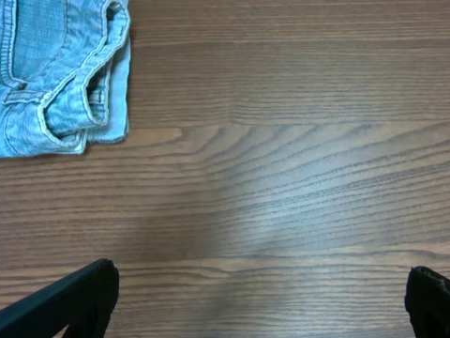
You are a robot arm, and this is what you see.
Q: In the wrist-mounted camera's picture, how far above or below the tool's aim does the shorts at (48, 46) appear?
A: up by 53mm
Q: Align with the shorts at (48, 46): left or right?
A: left
Q: would 100mm of forward travel leave the gripper short of the shorts at (48, 46)
A: yep
